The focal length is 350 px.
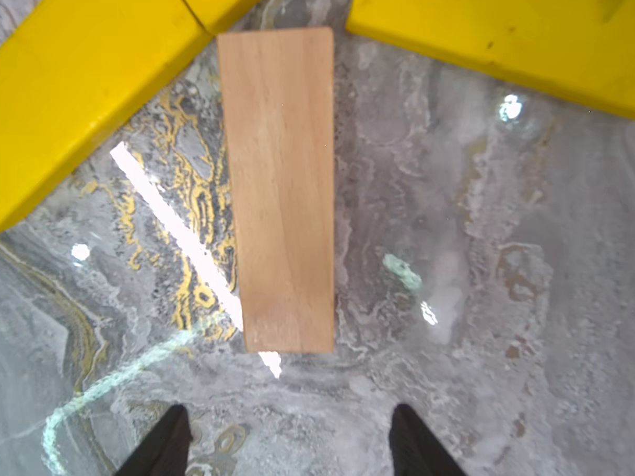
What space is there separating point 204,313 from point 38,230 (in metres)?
0.06

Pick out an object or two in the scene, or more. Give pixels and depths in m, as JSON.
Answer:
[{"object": "slanted wood block", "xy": [279, 185], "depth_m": 0.098}]

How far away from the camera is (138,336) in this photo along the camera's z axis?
129 mm

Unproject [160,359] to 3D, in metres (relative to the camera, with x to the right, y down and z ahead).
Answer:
(-0.062, 0.044, 0.133)

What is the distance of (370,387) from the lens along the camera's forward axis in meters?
0.14

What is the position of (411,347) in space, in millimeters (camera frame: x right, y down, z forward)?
(33, 37, 134)

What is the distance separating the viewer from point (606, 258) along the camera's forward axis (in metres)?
0.12

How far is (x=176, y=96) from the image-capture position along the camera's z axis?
0.10 metres

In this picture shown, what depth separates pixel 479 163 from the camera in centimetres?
11.3

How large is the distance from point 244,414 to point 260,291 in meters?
0.06

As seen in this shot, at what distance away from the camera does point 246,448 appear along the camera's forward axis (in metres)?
0.15

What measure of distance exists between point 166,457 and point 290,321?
0.157 ft

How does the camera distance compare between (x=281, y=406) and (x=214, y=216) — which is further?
(x=281, y=406)

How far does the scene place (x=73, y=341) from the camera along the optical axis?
129mm

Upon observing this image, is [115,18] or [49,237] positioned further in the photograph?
[49,237]

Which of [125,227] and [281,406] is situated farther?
[281,406]

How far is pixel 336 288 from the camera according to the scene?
0.412ft

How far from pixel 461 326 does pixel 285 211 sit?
0.08 meters
